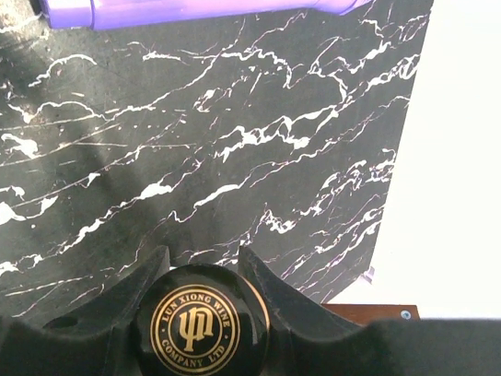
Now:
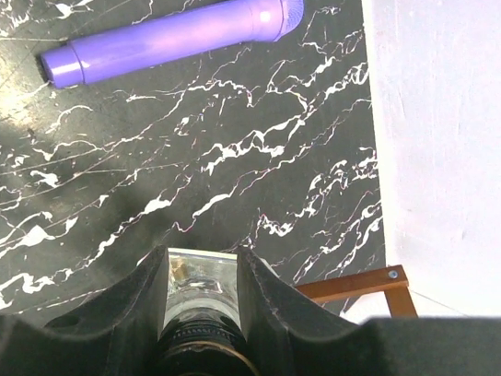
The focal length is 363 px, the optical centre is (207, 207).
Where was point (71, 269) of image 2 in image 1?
[41, 255]
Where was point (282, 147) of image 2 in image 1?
[307, 139]
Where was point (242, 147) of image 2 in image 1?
[266, 134]
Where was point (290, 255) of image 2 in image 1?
[284, 253]
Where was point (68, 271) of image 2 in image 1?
[37, 257]
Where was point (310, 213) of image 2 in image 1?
[316, 212]
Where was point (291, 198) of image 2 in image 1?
[301, 195]
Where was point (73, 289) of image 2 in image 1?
[40, 277]
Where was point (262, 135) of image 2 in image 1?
[291, 122]
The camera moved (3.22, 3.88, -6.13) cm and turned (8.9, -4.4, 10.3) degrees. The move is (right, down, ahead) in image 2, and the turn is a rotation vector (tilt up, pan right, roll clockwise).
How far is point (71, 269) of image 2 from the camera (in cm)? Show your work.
In image 1: (41, 255)
Lens distortion: small
Without the rotation = (41, 255) rotated by (-8.9, 4.4, -10.3) degrees = (84, 339)
Parallax in y = 339 - 269 = 70 px
Pixels from centre = 339 - 207 = 132 px
Depth = (focal length × move down - pixels from centre × move ahead) / parallax = (363 × 3.88 - 132 × (-6.13)) / 70 = (1408.44 - (-809.16)) / 70 = 2217.6 / 70 = 31.7 cm
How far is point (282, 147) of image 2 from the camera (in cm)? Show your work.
In image 1: (307, 139)
Lens distortion: small
Without the rotation = (307, 139) rotated by (-8.9, 4.4, -10.3) degrees = (326, 176)
Parallax in x = 326 - 282 = 44 px
Pixels from centre = 326 - 207 = 119 px
Depth = (focal length × move right - pixels from centre × move ahead) / parallax = (363 × 3.22 - 119 × (-6.13)) / 44 = (1168.86 - (-729.47)) / 44 = 1898.33 / 44 = 43.1 cm
